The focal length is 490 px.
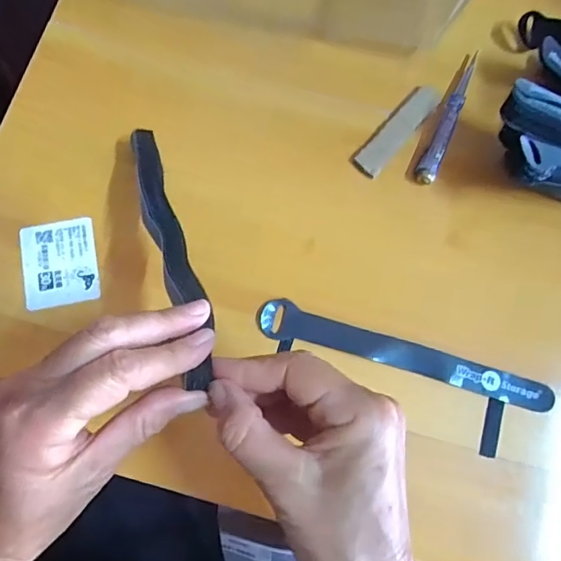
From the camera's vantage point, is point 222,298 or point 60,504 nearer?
point 60,504

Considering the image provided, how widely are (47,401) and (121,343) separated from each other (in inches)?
1.39

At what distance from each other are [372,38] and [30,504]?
38.6 cm

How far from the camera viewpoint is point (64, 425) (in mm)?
192

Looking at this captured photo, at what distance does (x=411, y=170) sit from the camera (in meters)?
0.363

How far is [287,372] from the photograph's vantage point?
21.8 cm

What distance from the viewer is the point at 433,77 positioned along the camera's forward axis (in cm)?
38.4

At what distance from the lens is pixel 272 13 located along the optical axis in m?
0.390

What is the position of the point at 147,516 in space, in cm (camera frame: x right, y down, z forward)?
(-11.3, 20.0, 41.2)

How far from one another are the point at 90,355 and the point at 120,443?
4.4 centimetres

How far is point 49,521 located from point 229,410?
0.088m

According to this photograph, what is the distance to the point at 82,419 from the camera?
0.195m

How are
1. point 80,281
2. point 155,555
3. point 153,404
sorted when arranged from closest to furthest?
point 153,404, point 80,281, point 155,555

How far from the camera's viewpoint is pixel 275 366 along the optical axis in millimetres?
221

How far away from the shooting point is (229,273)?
0.413 meters

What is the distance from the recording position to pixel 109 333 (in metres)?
0.205

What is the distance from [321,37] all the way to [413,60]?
76mm

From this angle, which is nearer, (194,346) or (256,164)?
(194,346)

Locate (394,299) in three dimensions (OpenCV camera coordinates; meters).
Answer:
(0.090, 0.015, 0.380)

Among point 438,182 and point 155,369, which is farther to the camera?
point 438,182

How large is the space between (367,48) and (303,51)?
5.1cm

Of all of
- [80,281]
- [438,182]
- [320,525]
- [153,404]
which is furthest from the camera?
[438,182]

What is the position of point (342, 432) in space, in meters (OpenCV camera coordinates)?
(0.026, 0.063, 0.200)
